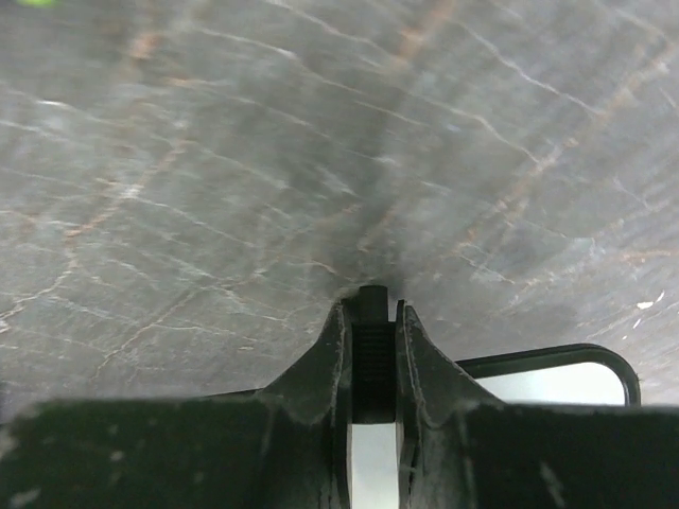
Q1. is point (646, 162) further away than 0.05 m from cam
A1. Yep.

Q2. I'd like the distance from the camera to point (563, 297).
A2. ~16.3 cm.

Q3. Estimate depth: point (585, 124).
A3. ~9.9 cm.

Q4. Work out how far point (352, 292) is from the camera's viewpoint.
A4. ~14.4 cm.

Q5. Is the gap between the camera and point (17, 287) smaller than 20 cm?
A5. Yep.

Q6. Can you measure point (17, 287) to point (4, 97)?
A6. ~6.0 cm.

